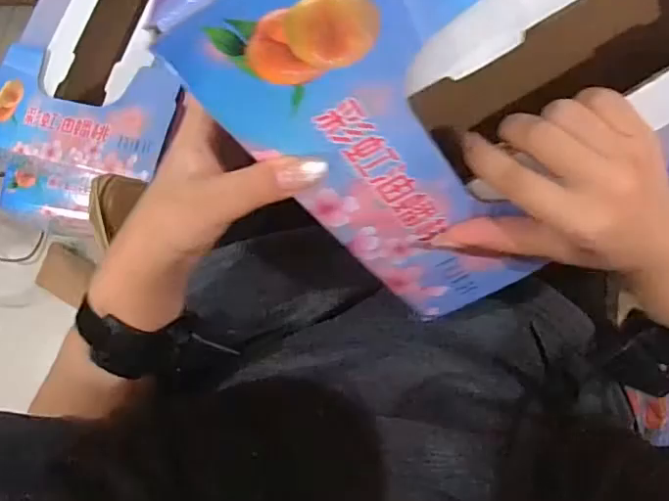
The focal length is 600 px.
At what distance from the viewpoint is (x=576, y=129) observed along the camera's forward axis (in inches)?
10.25

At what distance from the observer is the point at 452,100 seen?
363 millimetres

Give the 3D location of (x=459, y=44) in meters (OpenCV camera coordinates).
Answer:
(0.052, -0.086, 0.239)

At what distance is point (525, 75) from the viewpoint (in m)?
0.356

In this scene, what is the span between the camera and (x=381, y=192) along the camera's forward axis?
0.953ft

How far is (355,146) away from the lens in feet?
0.874

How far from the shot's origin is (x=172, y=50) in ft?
0.710

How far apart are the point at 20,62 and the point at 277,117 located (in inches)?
20.65

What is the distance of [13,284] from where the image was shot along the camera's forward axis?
2.987 ft

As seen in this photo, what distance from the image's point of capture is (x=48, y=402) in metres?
0.337

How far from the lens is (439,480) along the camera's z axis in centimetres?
24.0

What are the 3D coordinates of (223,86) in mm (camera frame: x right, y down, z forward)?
(-45, -65, 232)

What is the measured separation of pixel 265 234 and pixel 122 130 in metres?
0.256

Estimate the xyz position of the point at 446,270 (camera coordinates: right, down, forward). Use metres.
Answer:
(0.064, 0.012, 0.345)
